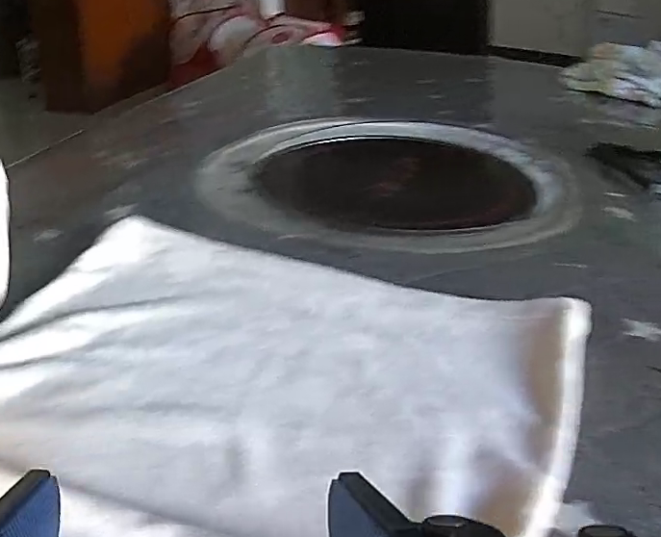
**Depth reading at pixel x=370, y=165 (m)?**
The camera is 0.614m from pixel x=370, y=165.

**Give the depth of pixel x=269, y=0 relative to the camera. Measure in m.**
Approximately 3.805m.

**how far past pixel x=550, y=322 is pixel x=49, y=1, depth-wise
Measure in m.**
By about 2.848m.

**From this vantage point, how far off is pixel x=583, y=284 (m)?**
About 0.419m.

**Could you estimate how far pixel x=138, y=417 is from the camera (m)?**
It's roughly 0.289m from the lens.

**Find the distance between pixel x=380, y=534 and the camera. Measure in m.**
The camera is 0.100m from pixel x=380, y=534.

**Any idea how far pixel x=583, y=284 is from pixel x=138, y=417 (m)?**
It comes to 0.276m.

